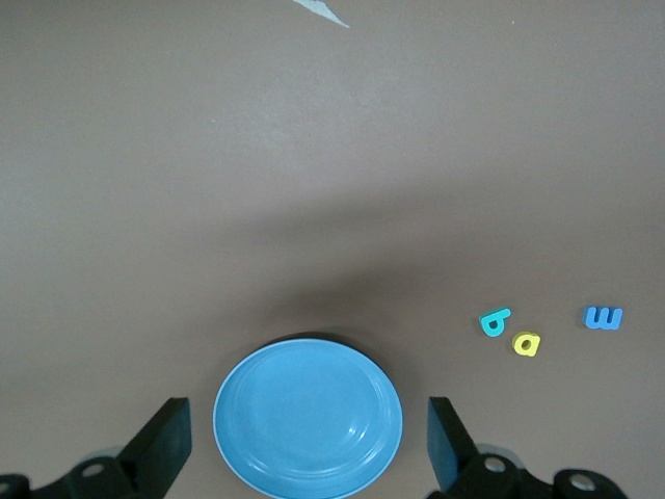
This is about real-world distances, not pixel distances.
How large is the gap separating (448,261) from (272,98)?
0.230 meters

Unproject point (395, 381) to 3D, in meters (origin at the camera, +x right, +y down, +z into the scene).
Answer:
(0.064, 0.137, 0.435)

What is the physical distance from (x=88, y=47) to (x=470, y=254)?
40.3 cm

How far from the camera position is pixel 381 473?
426 millimetres

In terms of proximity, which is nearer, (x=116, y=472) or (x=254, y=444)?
(x=116, y=472)

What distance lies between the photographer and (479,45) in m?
0.359

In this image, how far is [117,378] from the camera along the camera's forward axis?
1.418ft

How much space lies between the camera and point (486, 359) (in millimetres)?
429

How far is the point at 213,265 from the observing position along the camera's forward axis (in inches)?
15.91

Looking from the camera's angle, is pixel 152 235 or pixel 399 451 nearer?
pixel 152 235

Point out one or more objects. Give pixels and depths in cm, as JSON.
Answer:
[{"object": "blue plate", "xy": [308, 418], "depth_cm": 43.9}]

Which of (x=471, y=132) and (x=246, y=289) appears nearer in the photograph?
(x=471, y=132)

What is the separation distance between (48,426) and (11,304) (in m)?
0.145

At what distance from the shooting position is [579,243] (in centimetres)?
40.1

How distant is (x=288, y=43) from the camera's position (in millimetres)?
358

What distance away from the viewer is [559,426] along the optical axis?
449 mm

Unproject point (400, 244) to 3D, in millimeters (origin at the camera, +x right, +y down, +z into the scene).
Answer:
(64, -9, 401)

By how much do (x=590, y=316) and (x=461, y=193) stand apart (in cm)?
18.7
